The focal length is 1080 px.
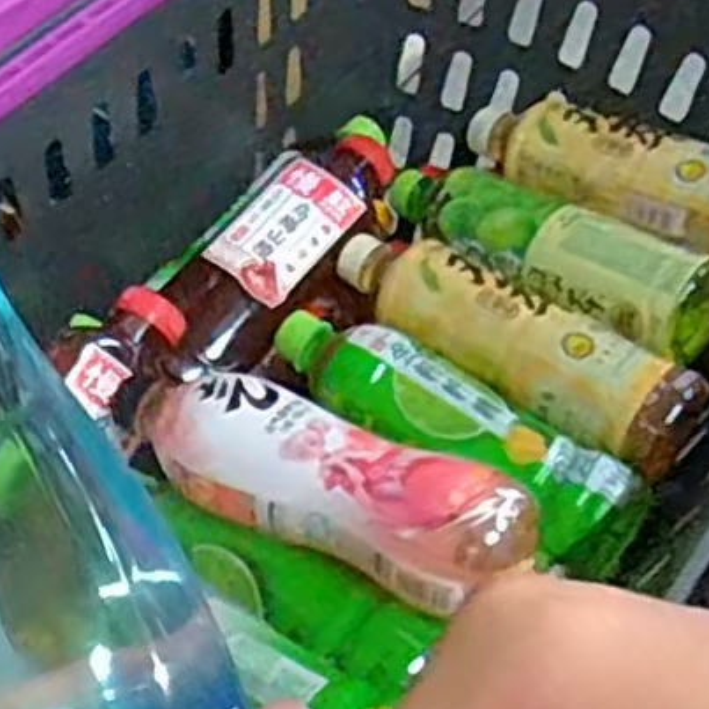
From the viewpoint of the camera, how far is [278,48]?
2.254ft

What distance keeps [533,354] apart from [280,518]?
0.17m

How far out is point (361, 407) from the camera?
1.867 feet

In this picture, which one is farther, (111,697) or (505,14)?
(505,14)

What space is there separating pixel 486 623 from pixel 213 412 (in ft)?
1.03

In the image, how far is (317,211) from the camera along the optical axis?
2.124 ft

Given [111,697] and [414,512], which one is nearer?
[111,697]

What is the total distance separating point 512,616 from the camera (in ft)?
0.61

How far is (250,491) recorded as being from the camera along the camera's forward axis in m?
0.48

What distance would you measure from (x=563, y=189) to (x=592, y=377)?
0.14m

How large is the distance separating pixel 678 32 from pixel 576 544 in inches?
11.50

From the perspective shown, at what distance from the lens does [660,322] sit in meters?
0.58

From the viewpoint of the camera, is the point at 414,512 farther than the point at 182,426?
No

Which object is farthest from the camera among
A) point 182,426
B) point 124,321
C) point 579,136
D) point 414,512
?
point 579,136

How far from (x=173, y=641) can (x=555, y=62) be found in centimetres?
53.8

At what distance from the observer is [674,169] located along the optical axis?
0.61 meters

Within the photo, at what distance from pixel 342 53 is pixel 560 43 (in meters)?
0.15

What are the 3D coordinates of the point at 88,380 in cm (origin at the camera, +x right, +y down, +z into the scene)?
(-13.5, 1.3, 53.8)

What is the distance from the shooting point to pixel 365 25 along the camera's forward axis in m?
0.71

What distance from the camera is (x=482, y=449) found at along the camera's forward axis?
0.55 metres

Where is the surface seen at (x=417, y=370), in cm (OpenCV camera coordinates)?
(3.3, 0.8, 57.2)

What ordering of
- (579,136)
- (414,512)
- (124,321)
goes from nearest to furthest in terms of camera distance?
(414,512), (124,321), (579,136)

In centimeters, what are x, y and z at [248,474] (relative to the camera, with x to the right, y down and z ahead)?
(-4.7, 5.3, 48.0)
